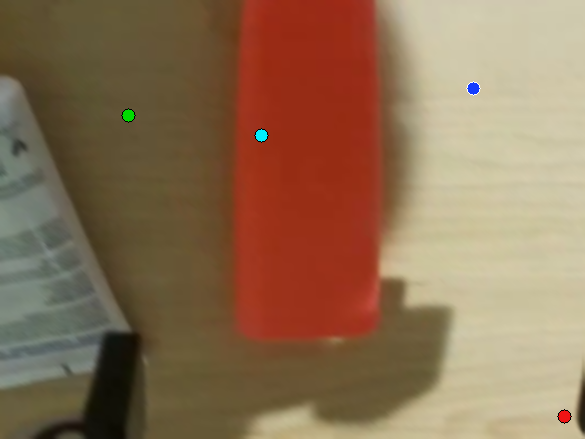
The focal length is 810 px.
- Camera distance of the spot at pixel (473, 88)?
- roughly 23.1 centimetres
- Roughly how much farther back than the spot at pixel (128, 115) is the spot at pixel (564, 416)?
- roughly 5.0 centimetres
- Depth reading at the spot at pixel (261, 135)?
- roughly 20.4 centimetres
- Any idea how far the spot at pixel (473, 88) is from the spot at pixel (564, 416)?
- roughly 11.9 centimetres
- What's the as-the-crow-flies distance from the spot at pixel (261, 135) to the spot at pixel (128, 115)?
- roughly 4.6 centimetres
